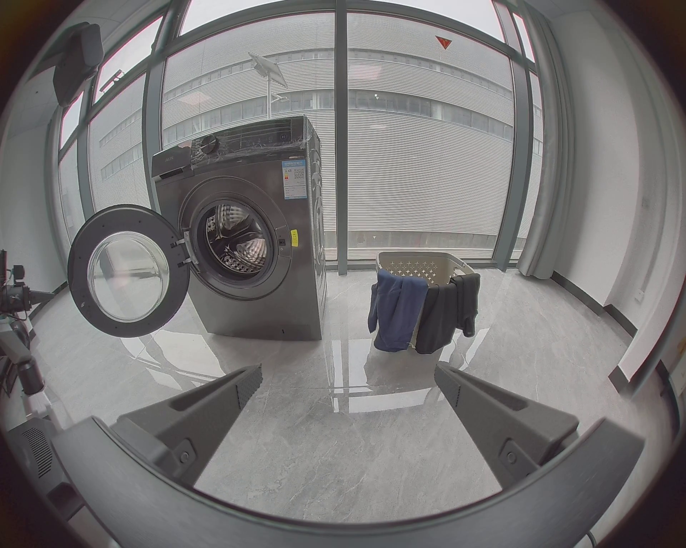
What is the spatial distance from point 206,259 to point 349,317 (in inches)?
27.63

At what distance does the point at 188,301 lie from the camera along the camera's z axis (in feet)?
3.407

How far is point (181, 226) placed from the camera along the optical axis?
20.87 inches

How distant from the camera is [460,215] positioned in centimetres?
132.3

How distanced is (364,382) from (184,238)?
838 millimetres

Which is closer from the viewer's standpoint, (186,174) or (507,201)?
(186,174)

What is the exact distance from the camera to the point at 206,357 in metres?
0.672

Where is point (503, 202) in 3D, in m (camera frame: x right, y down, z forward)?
(1.405, -0.623, 1.263)

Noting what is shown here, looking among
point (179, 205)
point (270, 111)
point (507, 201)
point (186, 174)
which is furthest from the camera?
point (507, 201)

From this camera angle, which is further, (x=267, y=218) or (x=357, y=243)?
(x=357, y=243)

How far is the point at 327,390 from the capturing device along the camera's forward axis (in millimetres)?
593

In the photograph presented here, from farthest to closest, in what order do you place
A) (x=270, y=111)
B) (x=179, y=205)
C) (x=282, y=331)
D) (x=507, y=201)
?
(x=507, y=201) > (x=270, y=111) > (x=282, y=331) > (x=179, y=205)

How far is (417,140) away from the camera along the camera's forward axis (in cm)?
106.0

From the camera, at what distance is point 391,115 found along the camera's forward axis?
97.8 centimetres

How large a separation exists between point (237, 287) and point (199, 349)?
0.414 metres

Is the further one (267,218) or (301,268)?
(301,268)

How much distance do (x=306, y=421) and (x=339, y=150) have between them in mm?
1280

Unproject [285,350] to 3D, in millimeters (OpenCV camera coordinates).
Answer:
(-250, 334, 748)

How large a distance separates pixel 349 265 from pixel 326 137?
905 millimetres

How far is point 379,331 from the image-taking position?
0.642 metres

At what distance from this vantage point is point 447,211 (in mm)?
1305

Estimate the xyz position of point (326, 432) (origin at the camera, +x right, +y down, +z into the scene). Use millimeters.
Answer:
(-53, 484, 459)

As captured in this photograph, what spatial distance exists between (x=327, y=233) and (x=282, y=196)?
0.839 meters
